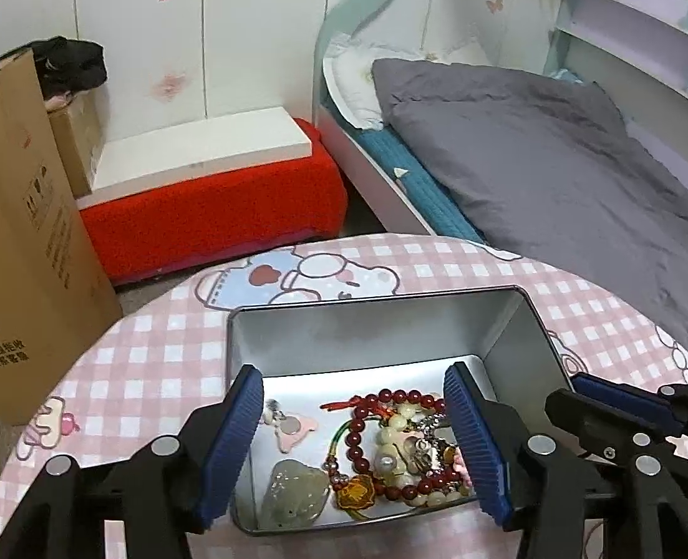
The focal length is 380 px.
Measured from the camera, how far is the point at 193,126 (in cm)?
109.7

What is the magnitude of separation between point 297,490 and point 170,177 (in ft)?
3.129

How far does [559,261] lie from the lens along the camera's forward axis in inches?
24.34

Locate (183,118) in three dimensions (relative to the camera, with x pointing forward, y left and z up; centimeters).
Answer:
(110.6, 52.6, 52.0)

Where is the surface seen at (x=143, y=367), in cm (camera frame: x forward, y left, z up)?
(20.4, 12.0, -5.2)

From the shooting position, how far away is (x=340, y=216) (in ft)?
3.991

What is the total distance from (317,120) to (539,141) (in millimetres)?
734

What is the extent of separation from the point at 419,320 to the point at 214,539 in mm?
149

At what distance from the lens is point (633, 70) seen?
3.514ft

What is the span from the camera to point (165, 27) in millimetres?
867

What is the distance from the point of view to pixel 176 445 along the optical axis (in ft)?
0.240

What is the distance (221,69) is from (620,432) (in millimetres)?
1277

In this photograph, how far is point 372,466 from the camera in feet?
0.566

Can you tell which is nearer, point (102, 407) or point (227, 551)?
point (227, 551)

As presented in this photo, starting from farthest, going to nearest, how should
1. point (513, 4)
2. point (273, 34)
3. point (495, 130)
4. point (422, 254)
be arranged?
point (513, 4) > point (273, 34) > point (495, 130) > point (422, 254)

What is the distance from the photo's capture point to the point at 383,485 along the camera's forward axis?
6.37 inches

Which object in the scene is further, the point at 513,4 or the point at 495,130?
the point at 513,4

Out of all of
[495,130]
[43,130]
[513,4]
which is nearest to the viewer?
[43,130]

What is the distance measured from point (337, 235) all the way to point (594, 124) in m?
1.014

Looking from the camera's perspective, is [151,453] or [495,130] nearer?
[151,453]

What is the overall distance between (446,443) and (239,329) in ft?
0.371

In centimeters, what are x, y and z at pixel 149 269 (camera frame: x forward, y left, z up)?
(103.3, 57.1, 2.8)

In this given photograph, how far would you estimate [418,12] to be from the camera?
1111 millimetres
